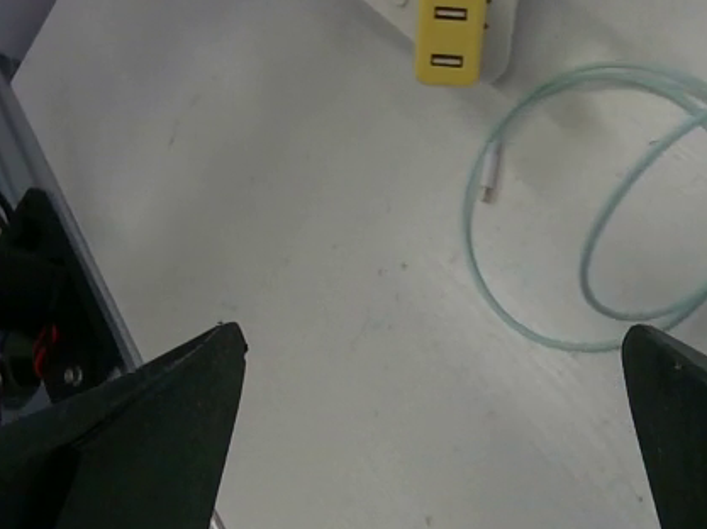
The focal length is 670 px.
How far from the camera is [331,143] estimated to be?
1.275 ft

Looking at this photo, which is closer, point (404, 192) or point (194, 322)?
point (404, 192)

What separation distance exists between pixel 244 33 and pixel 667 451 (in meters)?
0.413

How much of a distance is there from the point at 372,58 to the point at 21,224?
354 millimetres

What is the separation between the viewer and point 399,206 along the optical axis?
0.349m

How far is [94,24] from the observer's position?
59.5 cm

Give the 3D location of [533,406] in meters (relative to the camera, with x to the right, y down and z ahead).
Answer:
(0.078, 0.062, 0.284)

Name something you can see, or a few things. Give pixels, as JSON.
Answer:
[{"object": "teal cable", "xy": [646, 200]}]

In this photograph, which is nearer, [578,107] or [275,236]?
[578,107]

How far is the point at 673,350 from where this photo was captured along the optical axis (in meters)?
0.115

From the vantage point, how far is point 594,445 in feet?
0.864

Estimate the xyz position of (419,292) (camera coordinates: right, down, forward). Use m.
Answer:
(0.033, 0.014, 0.332)

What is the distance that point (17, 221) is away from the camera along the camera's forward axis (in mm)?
581

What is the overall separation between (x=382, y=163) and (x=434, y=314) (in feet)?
0.297

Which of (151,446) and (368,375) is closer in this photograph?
(151,446)

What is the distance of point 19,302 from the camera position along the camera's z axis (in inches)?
19.70

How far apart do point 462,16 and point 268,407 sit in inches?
9.46

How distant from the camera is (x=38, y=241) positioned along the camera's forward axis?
1.847 feet
